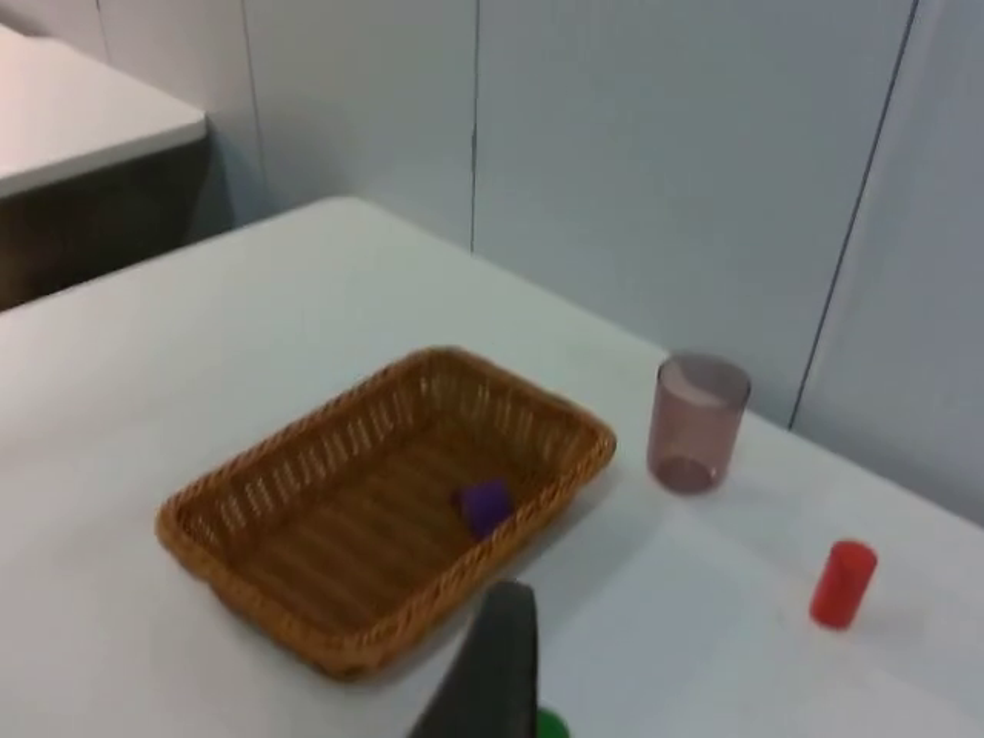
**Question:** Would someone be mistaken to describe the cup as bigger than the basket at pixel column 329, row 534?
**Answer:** yes

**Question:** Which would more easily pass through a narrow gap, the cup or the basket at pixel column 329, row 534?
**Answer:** the cup

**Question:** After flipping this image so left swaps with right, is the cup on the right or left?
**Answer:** left

